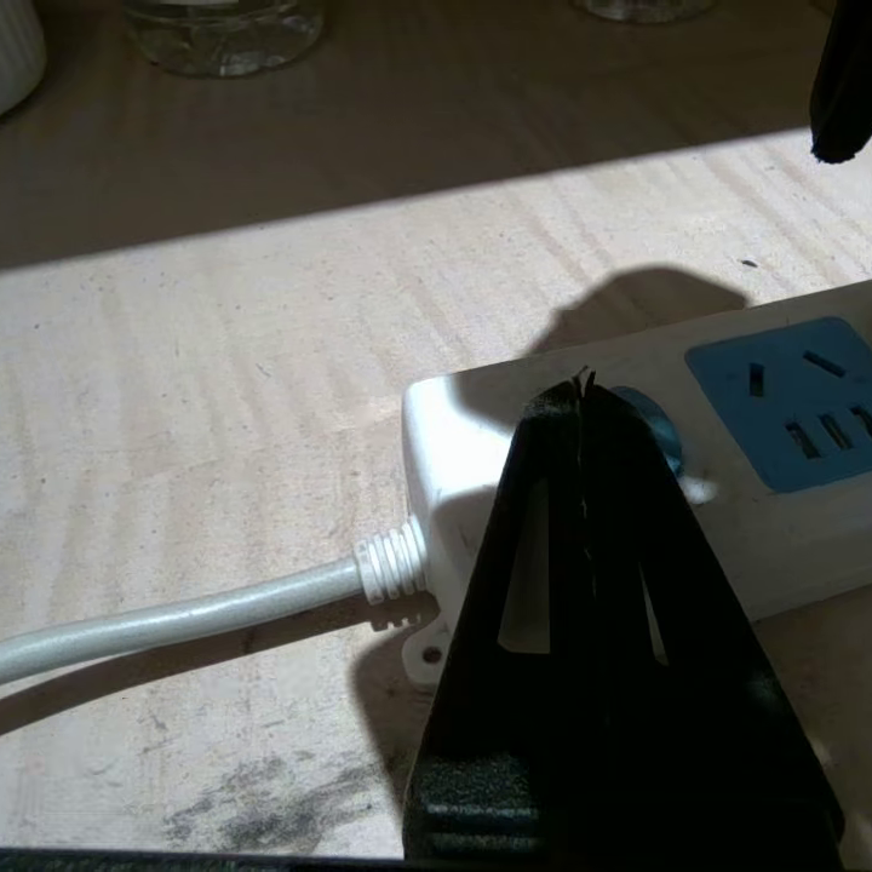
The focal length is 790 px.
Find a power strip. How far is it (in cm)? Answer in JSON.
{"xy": [852, 482], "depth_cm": 12.2}
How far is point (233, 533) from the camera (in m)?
0.144
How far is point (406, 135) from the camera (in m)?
0.219
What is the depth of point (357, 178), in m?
0.207
